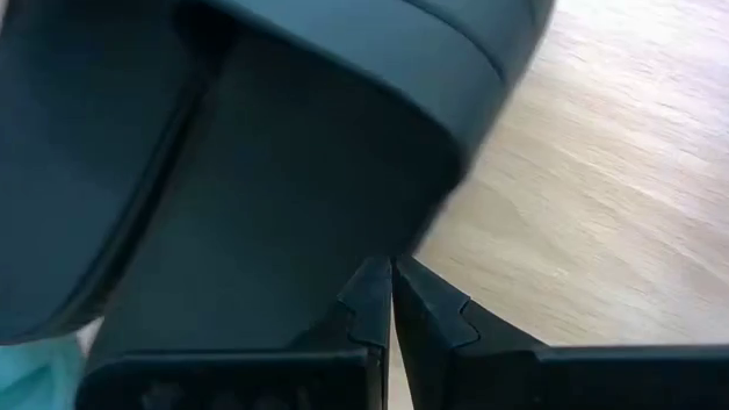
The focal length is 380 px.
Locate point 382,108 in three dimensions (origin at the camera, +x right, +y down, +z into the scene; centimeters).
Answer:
(0.6, -3.0, 11.9)

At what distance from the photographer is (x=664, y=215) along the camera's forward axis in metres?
0.134

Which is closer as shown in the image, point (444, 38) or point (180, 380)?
point (180, 380)

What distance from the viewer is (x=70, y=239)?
134 millimetres

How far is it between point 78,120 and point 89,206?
35mm

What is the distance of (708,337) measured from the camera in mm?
128

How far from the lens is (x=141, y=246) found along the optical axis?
13.5cm

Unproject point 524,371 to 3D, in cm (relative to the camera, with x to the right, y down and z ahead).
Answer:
(1.6, 1.7, 3.9)

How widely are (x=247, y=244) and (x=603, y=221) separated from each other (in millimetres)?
125

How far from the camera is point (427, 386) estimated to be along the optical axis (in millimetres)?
73

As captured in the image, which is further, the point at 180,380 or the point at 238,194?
the point at 238,194

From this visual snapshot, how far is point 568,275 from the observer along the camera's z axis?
13.5cm

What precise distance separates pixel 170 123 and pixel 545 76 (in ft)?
0.463

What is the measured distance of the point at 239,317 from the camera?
0.409 ft

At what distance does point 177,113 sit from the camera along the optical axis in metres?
0.137

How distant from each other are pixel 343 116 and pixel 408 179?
29 millimetres

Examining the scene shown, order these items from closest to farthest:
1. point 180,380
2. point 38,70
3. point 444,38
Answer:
point 180,380, point 444,38, point 38,70

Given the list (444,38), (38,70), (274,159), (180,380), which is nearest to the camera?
(180,380)

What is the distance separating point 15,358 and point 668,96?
425mm

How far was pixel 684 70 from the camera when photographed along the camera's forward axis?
0.138 meters

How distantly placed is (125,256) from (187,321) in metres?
0.035

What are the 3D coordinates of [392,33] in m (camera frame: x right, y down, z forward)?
(0.007, -0.044, 0.096)

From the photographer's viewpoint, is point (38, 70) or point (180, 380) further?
point (38, 70)
